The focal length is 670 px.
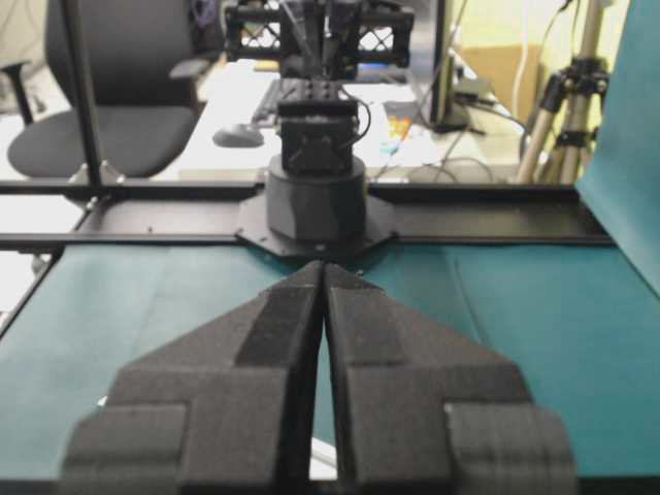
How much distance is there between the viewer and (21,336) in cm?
68.0

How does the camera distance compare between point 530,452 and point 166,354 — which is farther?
point 166,354

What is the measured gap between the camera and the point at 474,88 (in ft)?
5.423

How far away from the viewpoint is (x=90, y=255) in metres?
0.829

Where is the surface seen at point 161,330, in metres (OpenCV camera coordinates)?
(-0.169, 0.075, 0.688)

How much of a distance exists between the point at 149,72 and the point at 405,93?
1.240 meters

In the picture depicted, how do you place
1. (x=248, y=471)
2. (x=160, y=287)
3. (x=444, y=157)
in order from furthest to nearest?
(x=444, y=157) > (x=160, y=287) > (x=248, y=471)

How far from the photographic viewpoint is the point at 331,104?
2.549ft

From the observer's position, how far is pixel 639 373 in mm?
622

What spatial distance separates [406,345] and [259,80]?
1.833 m

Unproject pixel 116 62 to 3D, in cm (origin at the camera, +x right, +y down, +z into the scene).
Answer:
(-78.1, -72.5, 249.0)

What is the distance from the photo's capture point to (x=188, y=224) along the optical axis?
928 millimetres

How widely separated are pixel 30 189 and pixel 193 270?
37.9 centimetres

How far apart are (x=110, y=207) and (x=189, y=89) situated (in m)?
1.717

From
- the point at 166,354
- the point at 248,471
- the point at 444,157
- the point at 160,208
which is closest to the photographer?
the point at 248,471

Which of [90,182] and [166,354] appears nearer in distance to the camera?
[166,354]

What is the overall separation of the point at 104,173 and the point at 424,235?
1.699ft

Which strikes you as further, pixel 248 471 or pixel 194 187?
pixel 194 187

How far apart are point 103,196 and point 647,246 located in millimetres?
763

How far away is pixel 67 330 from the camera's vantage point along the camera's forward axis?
2.259ft

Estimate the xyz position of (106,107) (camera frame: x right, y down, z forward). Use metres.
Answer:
(-0.844, -0.575, 2.577)

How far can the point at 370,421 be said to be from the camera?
74 mm

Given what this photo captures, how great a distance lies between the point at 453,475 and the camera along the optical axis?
0.069m
